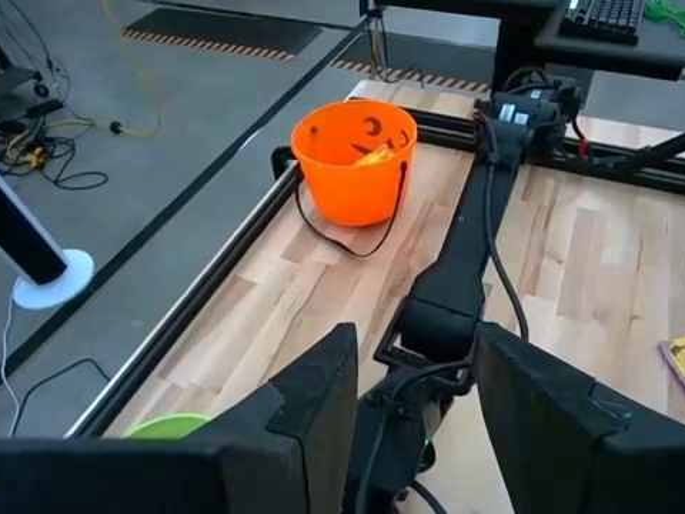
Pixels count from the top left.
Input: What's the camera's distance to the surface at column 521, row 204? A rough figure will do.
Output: 72 centimeters
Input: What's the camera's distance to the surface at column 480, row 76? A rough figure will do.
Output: 266 centimeters
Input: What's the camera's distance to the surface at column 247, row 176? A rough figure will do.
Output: 226 centimeters
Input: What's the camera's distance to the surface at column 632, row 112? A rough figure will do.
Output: 226 centimeters
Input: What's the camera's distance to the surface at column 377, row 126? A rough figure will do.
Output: 74 centimeters
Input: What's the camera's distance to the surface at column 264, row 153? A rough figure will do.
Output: 237 centimeters
